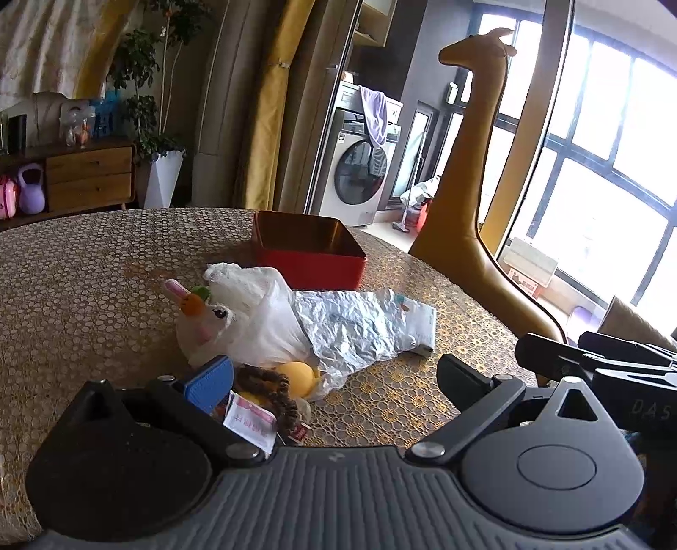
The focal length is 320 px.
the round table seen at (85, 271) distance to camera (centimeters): 40.6
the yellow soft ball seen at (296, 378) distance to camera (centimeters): 31.3
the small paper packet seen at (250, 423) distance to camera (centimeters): 24.6
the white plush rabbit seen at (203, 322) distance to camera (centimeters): 28.4
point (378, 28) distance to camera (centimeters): 187.1
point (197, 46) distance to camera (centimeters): 130.8
